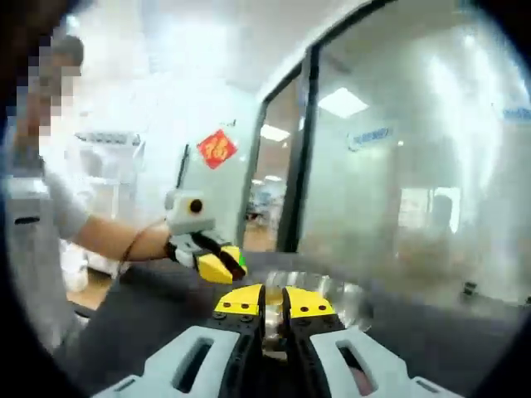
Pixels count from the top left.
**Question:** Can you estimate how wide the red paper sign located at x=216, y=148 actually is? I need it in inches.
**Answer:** ~14.3 inches

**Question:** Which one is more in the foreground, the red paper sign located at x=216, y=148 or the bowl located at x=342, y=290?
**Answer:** The bowl

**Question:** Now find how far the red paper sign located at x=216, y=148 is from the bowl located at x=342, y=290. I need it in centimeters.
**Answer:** ~184.2 centimeters

